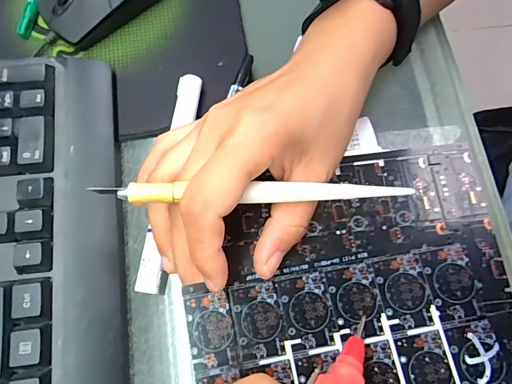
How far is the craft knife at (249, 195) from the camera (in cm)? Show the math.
Edge pixels: (92, 191), (415, 191)
Real size across the view ≈ 15.2 cm
Apparent size = 415 - 92 = 323 px
Focal length ≈ 400 px
Depth = focal length × real size / apparent size = 400 × 15.2 / 323 = 18.8 cm
